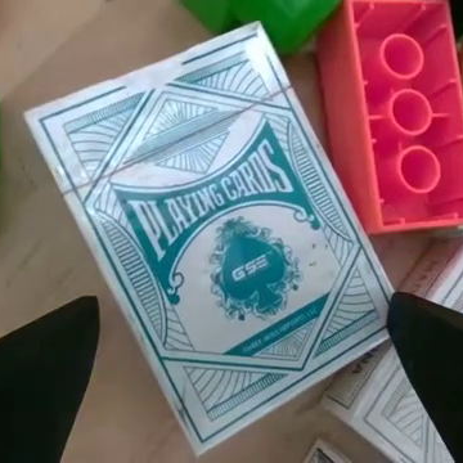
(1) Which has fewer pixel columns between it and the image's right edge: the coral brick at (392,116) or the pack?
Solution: the coral brick
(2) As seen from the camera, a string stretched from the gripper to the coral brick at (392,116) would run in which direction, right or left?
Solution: right
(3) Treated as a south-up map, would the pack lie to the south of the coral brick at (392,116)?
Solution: no
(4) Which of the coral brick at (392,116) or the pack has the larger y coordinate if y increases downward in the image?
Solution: the pack
